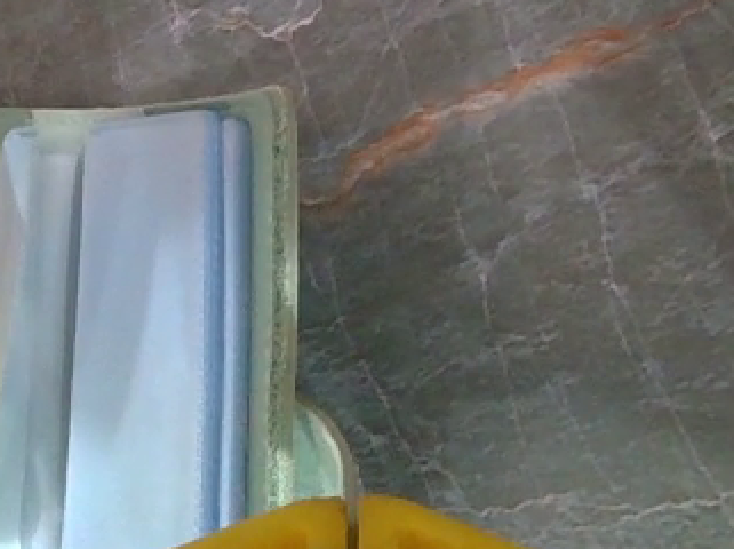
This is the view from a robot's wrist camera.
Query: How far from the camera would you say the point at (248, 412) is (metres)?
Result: roughly 0.138 metres
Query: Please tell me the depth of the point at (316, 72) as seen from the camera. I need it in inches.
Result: roughly 6.2 inches
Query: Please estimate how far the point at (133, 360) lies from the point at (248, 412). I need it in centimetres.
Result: roughly 2.5 centimetres
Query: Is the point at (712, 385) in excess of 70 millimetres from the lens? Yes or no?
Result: yes
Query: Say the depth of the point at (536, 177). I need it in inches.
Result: roughly 5.4 inches
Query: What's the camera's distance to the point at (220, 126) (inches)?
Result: roughly 5.4 inches
